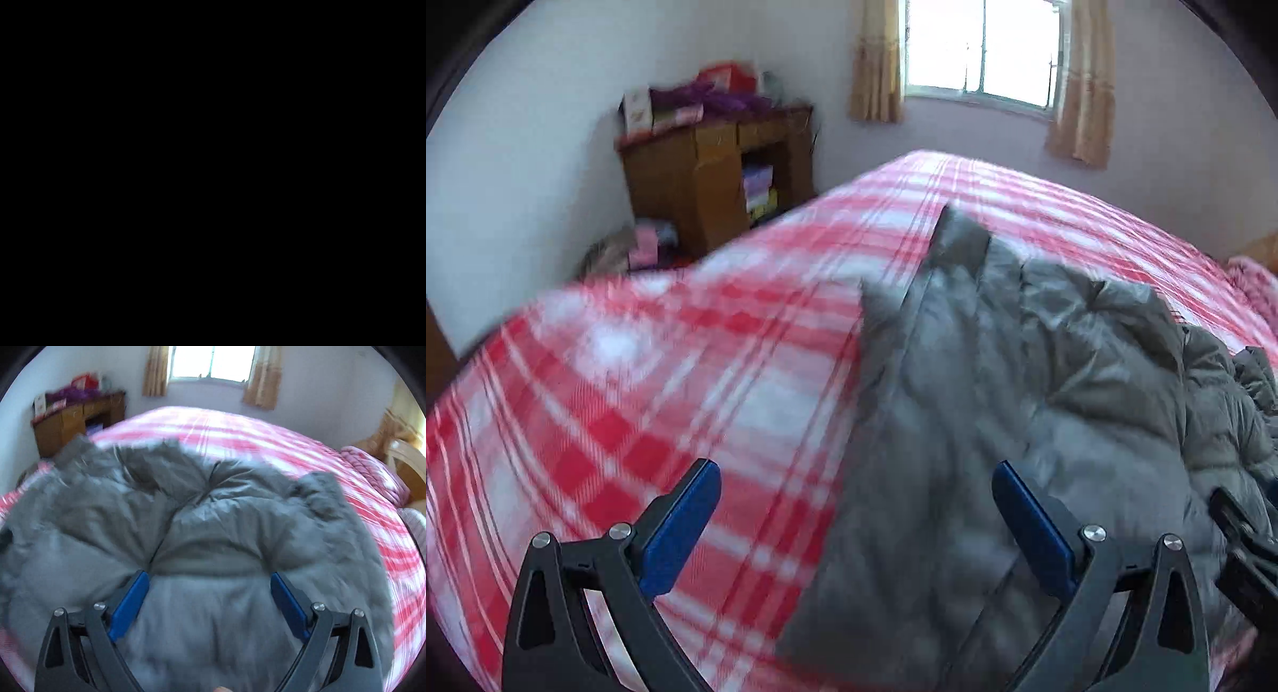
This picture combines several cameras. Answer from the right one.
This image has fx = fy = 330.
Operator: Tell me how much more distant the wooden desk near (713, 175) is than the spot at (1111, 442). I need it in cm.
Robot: About 105.1 centimetres
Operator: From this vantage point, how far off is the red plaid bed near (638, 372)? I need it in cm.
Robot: About 19.3 centimetres
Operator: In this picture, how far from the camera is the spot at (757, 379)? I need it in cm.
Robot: About 19.9 centimetres
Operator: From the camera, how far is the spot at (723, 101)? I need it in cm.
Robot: About 104.3 centimetres
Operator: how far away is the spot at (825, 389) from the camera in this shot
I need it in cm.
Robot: About 19.5 centimetres
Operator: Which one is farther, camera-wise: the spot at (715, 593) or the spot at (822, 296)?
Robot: The spot at (822, 296)
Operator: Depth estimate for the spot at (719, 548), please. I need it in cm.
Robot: About 12.4 centimetres
